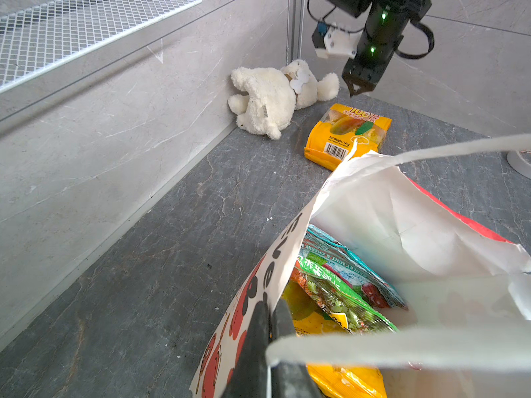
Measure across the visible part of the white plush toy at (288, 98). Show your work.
True size ≈ 28.4 cm
Edges: (229, 107), (337, 92)
Apparent size = √((337 - 229)² + (107 - 92)²) = 109 px
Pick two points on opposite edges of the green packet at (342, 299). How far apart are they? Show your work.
True size ≈ 3.5 cm
Edges: (329, 315), (351, 289)
Apparent size = √((351 - 329)² + (315 - 289)²) = 34 px
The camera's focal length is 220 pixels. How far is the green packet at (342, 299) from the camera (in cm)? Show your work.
Distance from the camera = focal length · true size / apparent size = 220 · 3.5 / 34 = 22.6 cm
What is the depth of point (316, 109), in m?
0.607
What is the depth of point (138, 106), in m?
0.378
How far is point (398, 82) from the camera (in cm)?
63.2
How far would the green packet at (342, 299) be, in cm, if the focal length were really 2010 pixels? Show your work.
Distance from the camera = focal length · true size / apparent size = 2010 · 3.5 / 34 = 206.9 cm
